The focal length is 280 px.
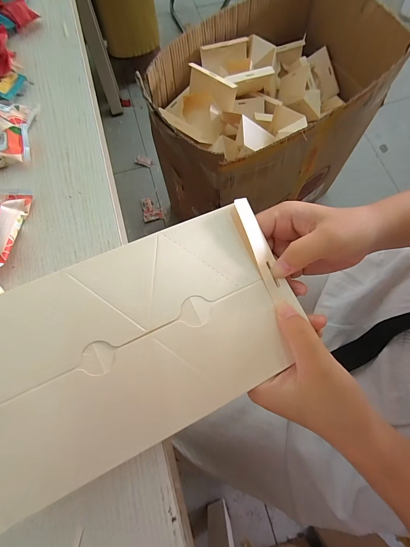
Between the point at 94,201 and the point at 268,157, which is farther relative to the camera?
the point at 268,157

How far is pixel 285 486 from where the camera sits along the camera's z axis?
13.69 inches

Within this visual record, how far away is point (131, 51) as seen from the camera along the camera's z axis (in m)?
1.10

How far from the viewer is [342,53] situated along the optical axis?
2.524ft

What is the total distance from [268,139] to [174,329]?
0.59m

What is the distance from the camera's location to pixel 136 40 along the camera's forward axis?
1.09 m

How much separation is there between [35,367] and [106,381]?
44 mm

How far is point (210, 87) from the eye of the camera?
25.32 inches

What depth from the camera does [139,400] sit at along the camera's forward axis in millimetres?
174

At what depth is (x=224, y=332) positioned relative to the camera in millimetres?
193

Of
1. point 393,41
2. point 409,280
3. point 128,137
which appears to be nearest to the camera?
point 409,280

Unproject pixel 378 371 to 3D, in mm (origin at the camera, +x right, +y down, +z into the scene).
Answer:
(205, 117, 324)

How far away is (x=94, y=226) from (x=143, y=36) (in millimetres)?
1240

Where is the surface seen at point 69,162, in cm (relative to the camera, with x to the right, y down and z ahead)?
(-12.6, -10.3, 25.9)

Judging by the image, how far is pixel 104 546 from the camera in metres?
0.17

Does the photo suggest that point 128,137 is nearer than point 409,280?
No

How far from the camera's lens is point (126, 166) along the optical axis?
1114 mm

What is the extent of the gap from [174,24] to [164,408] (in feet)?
5.96

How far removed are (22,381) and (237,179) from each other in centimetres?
50.9

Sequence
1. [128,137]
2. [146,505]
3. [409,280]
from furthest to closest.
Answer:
[128,137] > [409,280] > [146,505]

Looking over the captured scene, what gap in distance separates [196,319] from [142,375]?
5.0cm

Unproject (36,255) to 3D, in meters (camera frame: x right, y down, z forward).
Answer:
(-0.141, -0.015, 0.230)

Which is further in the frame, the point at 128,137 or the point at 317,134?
the point at 128,137
